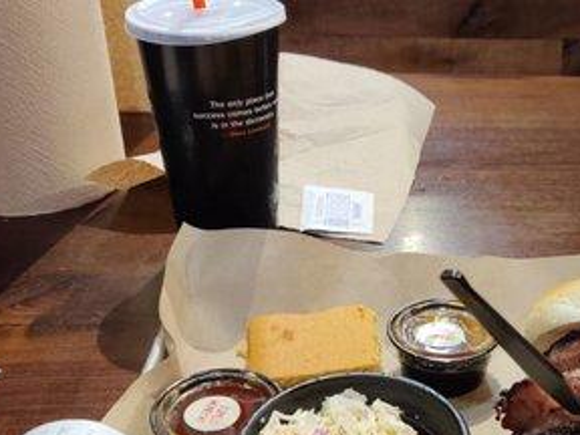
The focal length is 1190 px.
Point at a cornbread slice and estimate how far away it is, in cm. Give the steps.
Location: (313, 345)
Edges: (246, 351), (377, 339)
Size in pixels = √((377 − 246)² + (351 − 339)²) = 132 px
True size ≈ 7.5 cm
Distance from the camera = focal length × true size ÷ size in pixels = 1190 × 7.5 ÷ 132 = 67.6 cm
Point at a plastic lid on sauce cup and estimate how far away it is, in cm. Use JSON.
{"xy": [206, 415], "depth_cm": 62.1}
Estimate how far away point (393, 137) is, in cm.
92.4
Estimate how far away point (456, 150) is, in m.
0.933
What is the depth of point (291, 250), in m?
0.756
